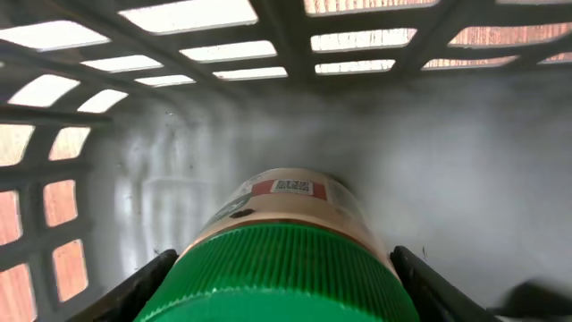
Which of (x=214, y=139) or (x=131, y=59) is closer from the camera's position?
(x=131, y=59)

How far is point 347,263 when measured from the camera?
0.206 ft

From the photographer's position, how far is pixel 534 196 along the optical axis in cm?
11.8

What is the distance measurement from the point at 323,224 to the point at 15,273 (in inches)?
4.96

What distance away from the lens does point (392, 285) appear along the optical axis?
0.216 feet

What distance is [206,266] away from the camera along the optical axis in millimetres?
61

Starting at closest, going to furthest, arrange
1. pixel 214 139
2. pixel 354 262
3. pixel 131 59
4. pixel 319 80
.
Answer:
pixel 354 262 → pixel 131 59 → pixel 319 80 → pixel 214 139

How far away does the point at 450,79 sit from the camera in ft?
0.369

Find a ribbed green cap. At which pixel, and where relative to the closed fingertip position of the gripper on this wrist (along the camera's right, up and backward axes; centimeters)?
[278, 277], offset (-0.1, 1.2, 4.1)

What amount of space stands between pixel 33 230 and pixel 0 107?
5.5 cm

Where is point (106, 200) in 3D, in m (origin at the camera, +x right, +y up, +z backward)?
(-0.092, -0.020, -0.147)

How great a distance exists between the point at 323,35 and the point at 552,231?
4.92 inches

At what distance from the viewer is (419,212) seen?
0.125 meters

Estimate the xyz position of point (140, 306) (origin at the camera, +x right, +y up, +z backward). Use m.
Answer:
(-0.032, -0.032, -0.063)

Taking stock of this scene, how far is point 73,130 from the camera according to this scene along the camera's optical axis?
0.397 ft

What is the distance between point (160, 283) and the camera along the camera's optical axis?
0.237ft

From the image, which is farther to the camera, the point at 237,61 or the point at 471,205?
the point at 471,205

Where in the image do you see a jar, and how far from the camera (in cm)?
[295, 193], 9.0 cm
